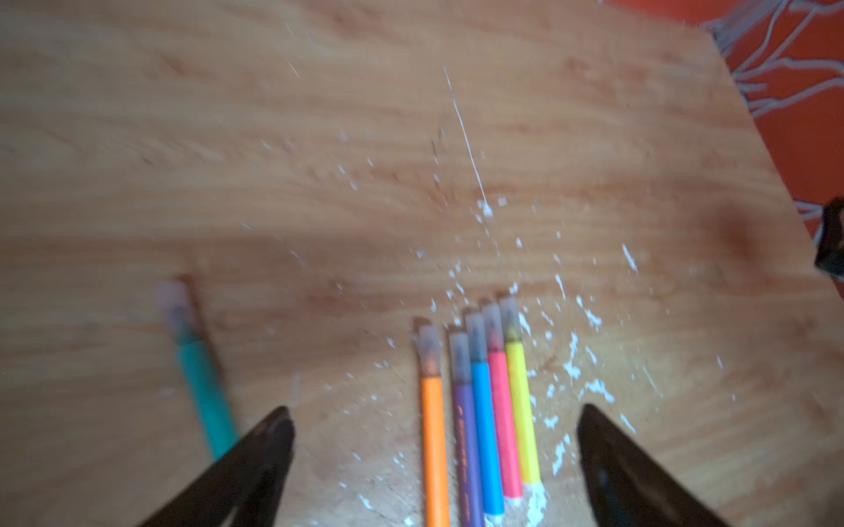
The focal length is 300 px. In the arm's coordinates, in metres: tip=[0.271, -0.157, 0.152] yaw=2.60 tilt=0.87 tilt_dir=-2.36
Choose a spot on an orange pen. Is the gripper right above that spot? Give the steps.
Orange pen: pixel (433, 434)
Going straight down, the gripper lands at: (373, 398)
Offset right in the picture ≈ 0.043 m
Offset up in the picture ≈ -0.023 m
Picture right, in the arm's axes = (cos(yaw), sin(yaw)) = (cos(2.60), sin(2.60)) = (-0.857, 0.516)
Picture up, in the arm's axes = (-sin(yaw), cos(yaw)) = (-0.516, -0.857)
Move = offset right * picture right + offset up * picture up = 0.043 * (-0.857, 0.516) + (-0.023) * (-0.516, -0.857) = (-0.025, 0.042) m
Goal = tip + move = (0.271, -0.157) + (-0.025, 0.042) = (0.246, -0.115) m
Distance to move = sqrt((-0.025)^2 + 0.042^2) = 0.049 m
Lined up (within 0.02 m)? 0.049 >= 0.02, so no
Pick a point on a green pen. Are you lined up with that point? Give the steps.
Green pen: pixel (203, 388)
Going straight down, the gripper lands at: (373, 398)
Offset right in the picture ≈ -0.105 m
Offset up in the picture ≈ 0.008 m
Picture right, in the arm's axes = (cos(yaw), sin(yaw)) = (cos(2.60), sin(2.60)) = (-0.857, 0.516)
Picture up, in the arm's axes = (-sin(yaw), cos(yaw)) = (-0.516, -0.857)
Move = offset right * picture right + offset up * picture up = -0.105 * (-0.857, 0.516) + 0.008 * (-0.516, -0.857) = (0.086, -0.061) m
Goal = tip + move = (0.271, -0.157) + (0.086, -0.061) = (0.357, -0.218) m
Distance to move = sqrt(0.086^2 + (-0.061)^2) = 0.105 m
Lined up (within 0.02 m)? 0.105 >= 0.02, so no
